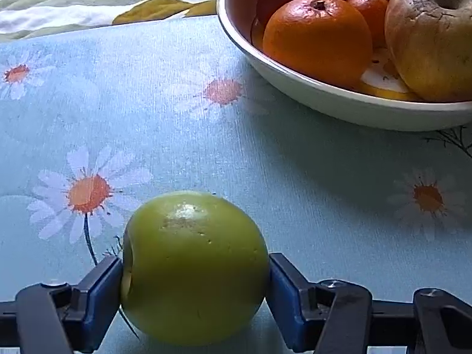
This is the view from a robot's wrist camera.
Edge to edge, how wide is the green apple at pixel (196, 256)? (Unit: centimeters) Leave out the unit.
4.4
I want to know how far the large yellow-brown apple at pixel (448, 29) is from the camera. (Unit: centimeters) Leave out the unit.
18.1
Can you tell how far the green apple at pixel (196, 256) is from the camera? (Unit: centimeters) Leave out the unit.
12.5
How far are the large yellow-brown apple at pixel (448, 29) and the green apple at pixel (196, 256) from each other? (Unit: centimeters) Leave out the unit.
15.9
